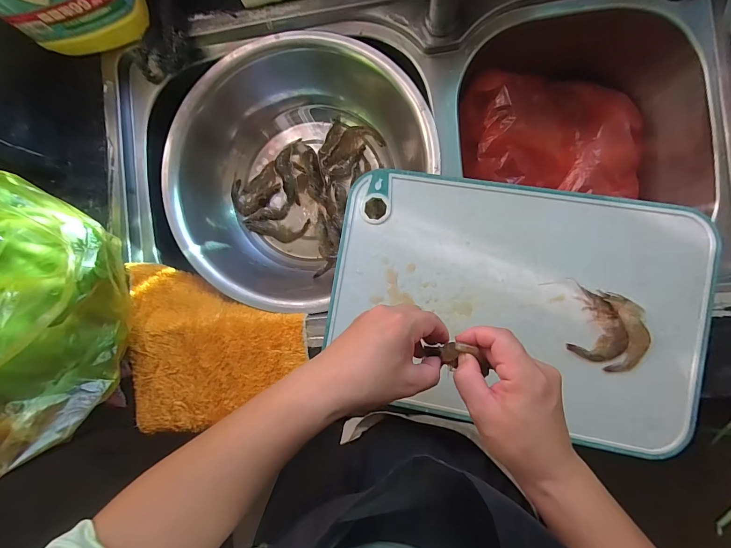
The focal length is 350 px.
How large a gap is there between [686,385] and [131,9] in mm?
764

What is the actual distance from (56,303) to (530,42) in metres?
0.679

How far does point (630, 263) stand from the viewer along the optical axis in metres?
0.394

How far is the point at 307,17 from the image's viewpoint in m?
0.453

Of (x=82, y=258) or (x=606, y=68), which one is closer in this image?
(x=82, y=258)

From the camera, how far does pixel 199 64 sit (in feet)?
1.551

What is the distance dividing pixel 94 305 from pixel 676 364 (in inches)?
24.80

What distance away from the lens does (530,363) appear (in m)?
0.261

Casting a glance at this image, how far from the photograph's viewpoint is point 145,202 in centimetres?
48.3

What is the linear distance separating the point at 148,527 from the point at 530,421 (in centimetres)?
26.5

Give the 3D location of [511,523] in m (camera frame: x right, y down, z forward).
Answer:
(0.070, 0.119, 0.168)

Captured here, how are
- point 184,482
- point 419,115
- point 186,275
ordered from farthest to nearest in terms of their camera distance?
1. point 186,275
2. point 419,115
3. point 184,482

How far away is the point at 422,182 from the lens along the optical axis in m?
0.417

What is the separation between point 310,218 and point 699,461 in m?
0.688

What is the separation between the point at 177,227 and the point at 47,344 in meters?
0.198

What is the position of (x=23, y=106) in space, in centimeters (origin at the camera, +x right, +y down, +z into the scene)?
(-43.2, -21.1, 44.4)

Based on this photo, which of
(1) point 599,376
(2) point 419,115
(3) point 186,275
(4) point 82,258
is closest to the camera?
(4) point 82,258

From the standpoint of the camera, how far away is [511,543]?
6.40 inches

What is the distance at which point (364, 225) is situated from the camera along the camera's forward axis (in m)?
0.426

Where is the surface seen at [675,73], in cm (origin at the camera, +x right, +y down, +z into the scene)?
(38.1, -24.6, 43.2)

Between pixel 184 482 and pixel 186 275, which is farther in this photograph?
pixel 186 275

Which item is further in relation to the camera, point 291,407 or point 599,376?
point 599,376

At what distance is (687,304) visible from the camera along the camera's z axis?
0.383 metres
